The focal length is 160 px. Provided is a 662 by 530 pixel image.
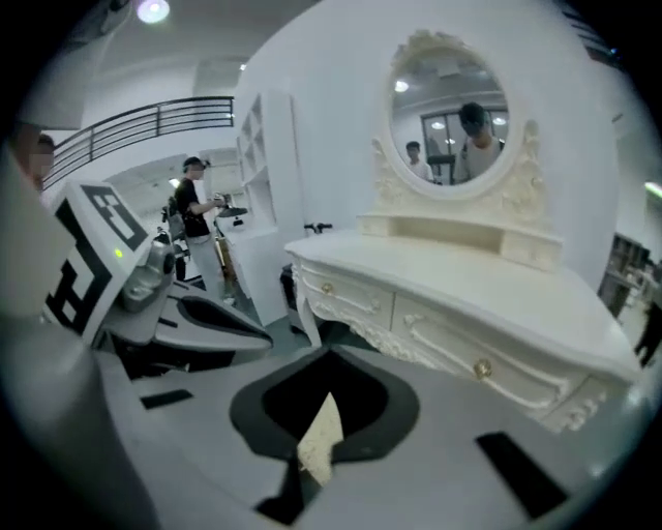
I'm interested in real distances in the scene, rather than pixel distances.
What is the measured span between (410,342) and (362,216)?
510mm

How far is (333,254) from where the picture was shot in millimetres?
427

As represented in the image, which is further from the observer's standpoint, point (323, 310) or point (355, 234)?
point (355, 234)

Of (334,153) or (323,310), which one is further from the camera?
(334,153)

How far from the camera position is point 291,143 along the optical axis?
3.301ft

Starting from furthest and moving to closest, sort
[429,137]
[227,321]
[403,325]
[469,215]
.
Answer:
[429,137] > [469,215] > [403,325] > [227,321]

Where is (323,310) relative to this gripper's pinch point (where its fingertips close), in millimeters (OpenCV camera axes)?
(-26, 96, 407)

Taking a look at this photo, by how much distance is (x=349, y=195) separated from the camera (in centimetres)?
81.8

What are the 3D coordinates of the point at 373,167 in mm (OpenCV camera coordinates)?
(186, -449, 630)

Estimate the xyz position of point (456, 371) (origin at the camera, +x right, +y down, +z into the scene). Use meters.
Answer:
(0.228, 0.194, 0.210)

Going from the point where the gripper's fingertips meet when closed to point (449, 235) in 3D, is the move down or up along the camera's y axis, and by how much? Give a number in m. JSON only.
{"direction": "up", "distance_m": 0.156}

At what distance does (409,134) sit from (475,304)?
0.688 metres

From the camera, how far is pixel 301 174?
3.591ft

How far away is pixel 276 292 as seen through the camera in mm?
1239

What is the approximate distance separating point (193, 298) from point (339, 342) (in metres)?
1.061

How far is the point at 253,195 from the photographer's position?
150.6 cm

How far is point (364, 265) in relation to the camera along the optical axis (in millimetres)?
331

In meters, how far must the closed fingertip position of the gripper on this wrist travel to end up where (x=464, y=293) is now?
0.224

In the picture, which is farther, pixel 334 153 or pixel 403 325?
pixel 334 153

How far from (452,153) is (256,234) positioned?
1.247 metres

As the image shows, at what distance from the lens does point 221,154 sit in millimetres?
2305

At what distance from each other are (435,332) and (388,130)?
0.742 meters

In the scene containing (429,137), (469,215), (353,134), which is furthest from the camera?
(353,134)

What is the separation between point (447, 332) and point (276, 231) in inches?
45.89

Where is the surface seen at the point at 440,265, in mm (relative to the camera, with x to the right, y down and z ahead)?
(227, -1, 293)

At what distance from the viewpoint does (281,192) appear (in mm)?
1080

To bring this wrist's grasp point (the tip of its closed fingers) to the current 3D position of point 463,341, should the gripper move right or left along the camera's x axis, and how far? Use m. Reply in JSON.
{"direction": "right", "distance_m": 0.219}
